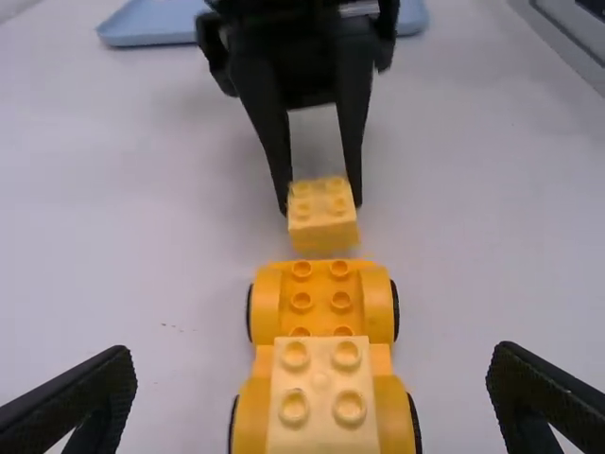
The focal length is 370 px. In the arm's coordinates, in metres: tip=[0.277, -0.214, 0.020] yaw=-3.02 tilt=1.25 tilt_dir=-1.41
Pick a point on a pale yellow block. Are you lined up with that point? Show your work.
Pale yellow block: pixel (321, 408)
Spot straight below the gripper: (320, 396)
Offset right in the image ≈ 0.001 m
Offset up in the image ≈ -0.003 m
Image right, in the arm's axes = (cos(yaw), sin(yaw)) = (cos(-3.02), sin(-3.02)) = (-0.993, -0.121)
Image up, in the arm's axes = (-sin(yaw), cos(yaw)) = (0.121, -0.993)
Move = offset right * image right + offset up * image up = 0.001 * (-0.993, -0.121) + (-0.003) * (0.121, -0.993) = (-0.001, 0.003) m
New position = tip + move = (0.277, -0.214) + (-0.001, 0.003) = (0.276, -0.211) m
Length of the move = sqrt((-0.001)^2 + 0.003^2) = 0.003 m
Lined up (within 0.02 m)? 0.003 < 0.02, so yes
